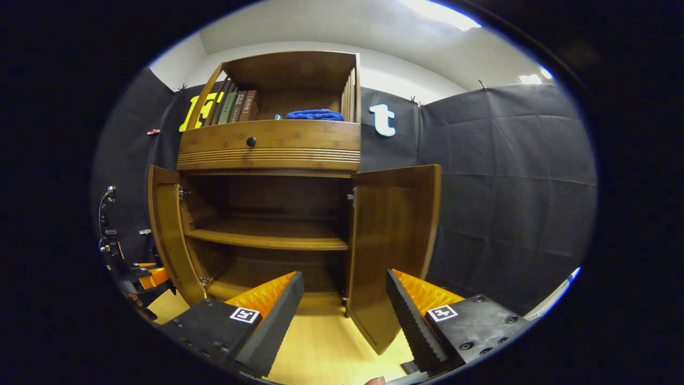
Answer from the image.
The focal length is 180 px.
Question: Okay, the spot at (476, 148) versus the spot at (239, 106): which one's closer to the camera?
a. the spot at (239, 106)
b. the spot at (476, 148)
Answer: a

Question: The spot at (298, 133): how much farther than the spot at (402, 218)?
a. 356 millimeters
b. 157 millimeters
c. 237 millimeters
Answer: b

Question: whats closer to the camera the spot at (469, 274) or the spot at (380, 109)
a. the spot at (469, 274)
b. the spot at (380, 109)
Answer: a

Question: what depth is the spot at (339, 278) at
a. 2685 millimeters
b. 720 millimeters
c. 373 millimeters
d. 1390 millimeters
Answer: b

